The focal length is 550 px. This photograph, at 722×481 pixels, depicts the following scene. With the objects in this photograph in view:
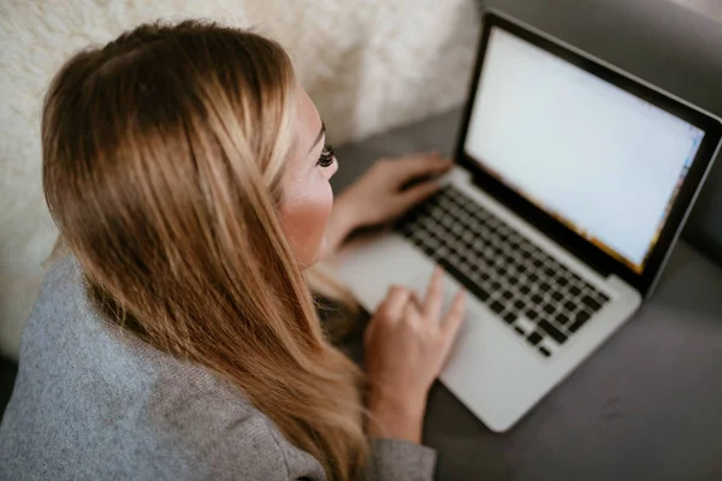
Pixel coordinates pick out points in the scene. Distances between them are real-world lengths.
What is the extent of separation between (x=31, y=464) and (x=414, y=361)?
0.37 m

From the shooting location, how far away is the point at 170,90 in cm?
37

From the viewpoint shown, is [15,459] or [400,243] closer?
[15,459]

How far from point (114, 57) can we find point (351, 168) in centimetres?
50

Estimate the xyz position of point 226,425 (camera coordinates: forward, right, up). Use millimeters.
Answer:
(418, -101, -139)

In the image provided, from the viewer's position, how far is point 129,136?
1.19 feet

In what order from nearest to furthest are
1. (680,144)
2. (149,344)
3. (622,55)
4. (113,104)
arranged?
(113,104) < (149,344) < (680,144) < (622,55)

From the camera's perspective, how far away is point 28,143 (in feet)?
1.98

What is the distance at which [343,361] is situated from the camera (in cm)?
62

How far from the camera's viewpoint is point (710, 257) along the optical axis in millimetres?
713

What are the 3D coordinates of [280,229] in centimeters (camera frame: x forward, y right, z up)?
(42, -6, 1)

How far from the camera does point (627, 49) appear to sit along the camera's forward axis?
644 millimetres

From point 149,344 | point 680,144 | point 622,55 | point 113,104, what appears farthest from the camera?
point 622,55

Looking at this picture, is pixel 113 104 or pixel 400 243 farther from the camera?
pixel 400 243

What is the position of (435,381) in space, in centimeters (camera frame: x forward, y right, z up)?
(63, 8, -16)

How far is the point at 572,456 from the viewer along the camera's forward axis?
1.83 feet

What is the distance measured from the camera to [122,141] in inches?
14.3

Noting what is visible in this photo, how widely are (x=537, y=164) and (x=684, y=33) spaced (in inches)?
8.0

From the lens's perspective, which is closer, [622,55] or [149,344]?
[149,344]

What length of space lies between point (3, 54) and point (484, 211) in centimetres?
58

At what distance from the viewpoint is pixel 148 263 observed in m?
0.40

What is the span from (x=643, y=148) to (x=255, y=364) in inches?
17.6

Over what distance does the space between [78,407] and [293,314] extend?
18 centimetres
